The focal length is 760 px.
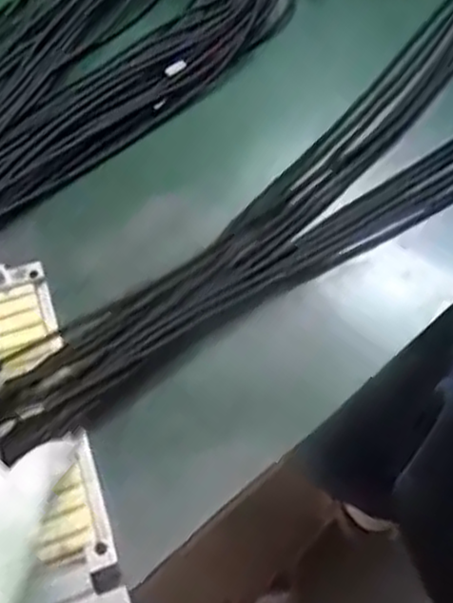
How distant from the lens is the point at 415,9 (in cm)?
75.4

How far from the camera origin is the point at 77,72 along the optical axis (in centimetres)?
60.5

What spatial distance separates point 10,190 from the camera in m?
0.545

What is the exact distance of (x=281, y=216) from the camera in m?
0.516

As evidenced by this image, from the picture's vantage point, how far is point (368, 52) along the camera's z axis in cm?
75.4

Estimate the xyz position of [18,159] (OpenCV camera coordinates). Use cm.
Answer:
(-15.1, -10.4, 55.5)

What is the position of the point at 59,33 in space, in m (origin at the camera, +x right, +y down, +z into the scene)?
(-0.138, -0.222, 0.622)

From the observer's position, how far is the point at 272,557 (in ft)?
3.230

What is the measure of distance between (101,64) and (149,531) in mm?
377

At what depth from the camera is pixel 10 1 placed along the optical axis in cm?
63.9

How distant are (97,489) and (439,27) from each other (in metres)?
0.428

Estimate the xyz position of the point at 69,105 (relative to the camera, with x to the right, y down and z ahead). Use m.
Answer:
(-0.120, -0.152, 0.584)

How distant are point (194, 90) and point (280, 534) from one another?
61.3 cm

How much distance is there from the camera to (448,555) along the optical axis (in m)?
0.477

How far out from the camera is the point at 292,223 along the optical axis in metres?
0.521

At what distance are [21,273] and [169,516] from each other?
0.597 feet

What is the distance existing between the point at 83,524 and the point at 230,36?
15.79 inches
